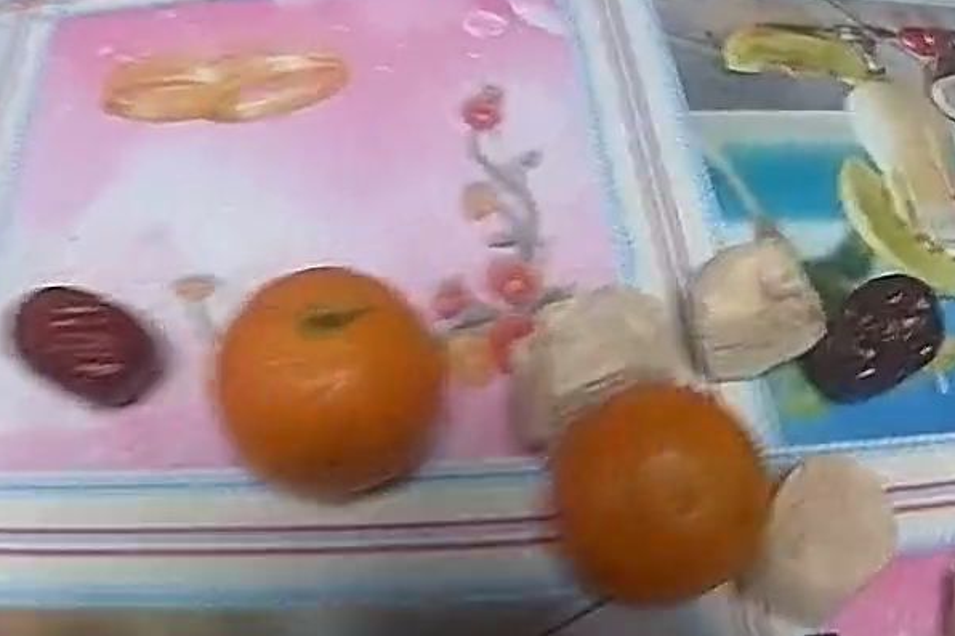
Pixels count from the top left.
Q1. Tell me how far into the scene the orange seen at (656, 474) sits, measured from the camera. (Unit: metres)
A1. Along the camera's viewing axis, the orange seen at (656, 474) is 0.131 m out.

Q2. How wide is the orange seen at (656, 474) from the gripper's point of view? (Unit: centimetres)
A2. The real width of the orange seen at (656, 474) is roughly 3.0 cm.

